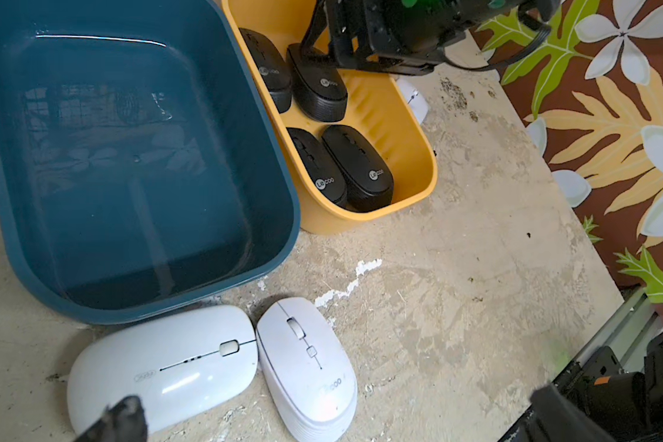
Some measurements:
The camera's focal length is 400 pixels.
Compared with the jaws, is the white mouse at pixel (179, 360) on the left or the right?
left
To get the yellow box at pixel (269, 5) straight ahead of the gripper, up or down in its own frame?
up
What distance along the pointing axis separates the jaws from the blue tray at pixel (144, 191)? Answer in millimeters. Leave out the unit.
201
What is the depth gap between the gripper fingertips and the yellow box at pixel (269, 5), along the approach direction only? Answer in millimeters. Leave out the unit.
381
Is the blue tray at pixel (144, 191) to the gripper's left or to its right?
left
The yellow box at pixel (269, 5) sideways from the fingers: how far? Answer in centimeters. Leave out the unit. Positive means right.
-7.8
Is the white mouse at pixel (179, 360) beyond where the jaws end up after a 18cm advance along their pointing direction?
no
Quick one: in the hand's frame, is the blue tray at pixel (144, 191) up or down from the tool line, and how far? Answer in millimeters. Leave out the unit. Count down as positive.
44
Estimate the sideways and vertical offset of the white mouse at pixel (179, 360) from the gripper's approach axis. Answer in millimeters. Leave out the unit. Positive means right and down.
[-99, 101]
